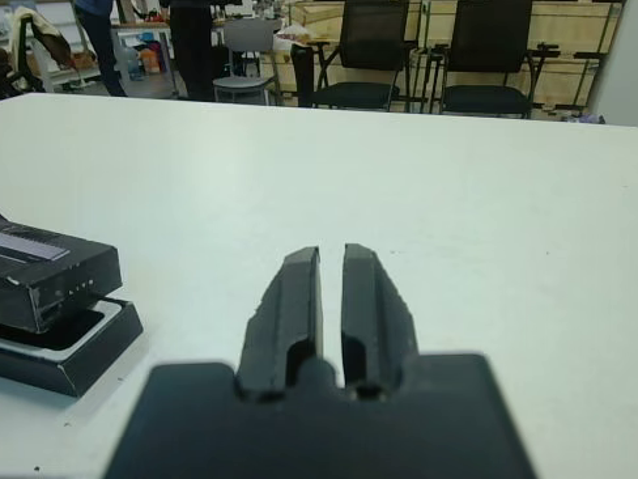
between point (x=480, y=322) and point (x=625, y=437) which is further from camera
point (x=480, y=322)

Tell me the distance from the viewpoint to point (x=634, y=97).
193.0 cm

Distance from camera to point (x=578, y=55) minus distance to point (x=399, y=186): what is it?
176.4 cm

